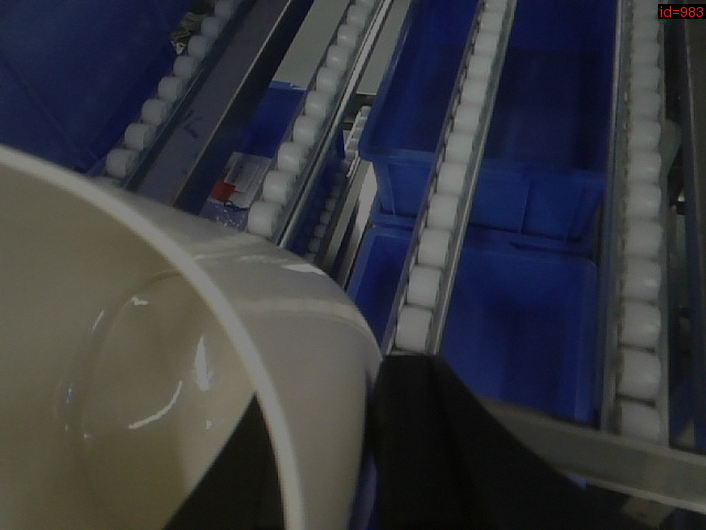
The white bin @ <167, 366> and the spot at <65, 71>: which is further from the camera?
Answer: spot at <65, 71>
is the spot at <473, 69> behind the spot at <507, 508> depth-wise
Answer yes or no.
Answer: Yes
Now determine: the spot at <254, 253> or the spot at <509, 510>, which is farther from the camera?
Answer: spot at <254, 253>
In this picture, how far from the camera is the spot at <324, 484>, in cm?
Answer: 8.0
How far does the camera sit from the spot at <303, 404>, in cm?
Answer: 8.0
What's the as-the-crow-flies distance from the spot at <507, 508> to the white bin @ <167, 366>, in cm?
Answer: 12.1
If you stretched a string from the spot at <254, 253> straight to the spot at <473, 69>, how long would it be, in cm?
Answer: 48.9
